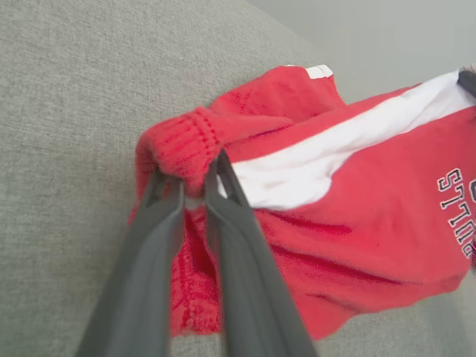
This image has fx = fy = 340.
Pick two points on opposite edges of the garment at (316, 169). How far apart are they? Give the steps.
Real size ~ 16.5 cm
Edge pixels: (281, 67), (365, 312)
Size in pixels = sqrt((365 - 281)**2 + (312 - 67)**2) = 259 px
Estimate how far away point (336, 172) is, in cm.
16.7
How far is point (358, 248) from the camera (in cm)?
17.0
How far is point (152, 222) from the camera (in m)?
0.072
